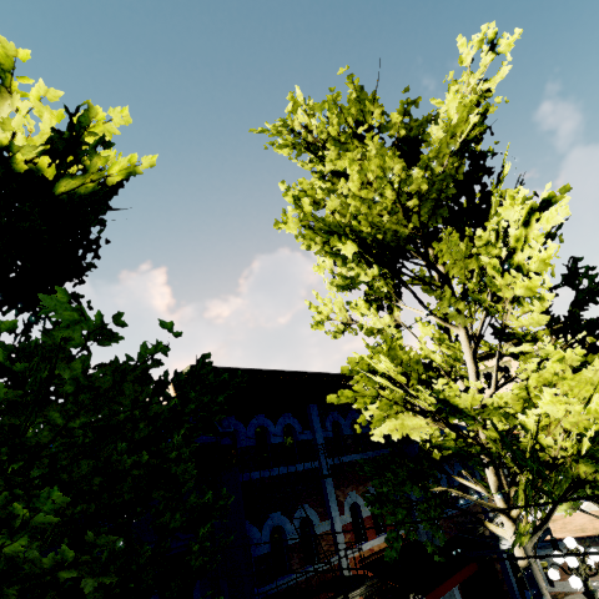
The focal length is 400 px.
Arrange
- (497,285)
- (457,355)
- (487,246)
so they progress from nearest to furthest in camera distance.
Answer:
1. (497,285)
2. (487,246)
3. (457,355)

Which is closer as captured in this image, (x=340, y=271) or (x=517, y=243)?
(x=517, y=243)

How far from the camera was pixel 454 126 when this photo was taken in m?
10.9

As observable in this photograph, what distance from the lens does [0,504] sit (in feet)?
6.60

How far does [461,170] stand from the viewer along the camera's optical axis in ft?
30.4

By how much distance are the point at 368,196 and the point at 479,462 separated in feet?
22.3

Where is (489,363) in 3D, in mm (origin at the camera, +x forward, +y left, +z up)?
(39602, -19937, -6667)

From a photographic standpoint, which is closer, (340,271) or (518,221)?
(518,221)

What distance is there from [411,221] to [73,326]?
32.8 feet

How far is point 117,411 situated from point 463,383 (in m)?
10.6

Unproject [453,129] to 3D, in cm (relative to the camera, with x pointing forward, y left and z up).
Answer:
(1094, -430, 468)

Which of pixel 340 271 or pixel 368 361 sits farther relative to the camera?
pixel 340 271

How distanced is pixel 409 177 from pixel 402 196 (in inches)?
18.4

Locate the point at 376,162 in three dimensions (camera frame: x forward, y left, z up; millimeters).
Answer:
(9927, -1954, 3359)

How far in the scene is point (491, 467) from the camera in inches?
336

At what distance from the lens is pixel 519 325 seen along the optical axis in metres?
7.43

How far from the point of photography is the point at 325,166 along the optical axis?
39.4ft

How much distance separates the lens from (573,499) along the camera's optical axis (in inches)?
135

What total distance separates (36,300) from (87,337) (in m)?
2.82

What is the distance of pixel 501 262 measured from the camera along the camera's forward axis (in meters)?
8.15

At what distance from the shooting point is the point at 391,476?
7677 millimetres

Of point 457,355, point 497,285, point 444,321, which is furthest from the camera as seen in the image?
point 457,355

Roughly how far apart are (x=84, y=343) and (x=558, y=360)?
7555 millimetres
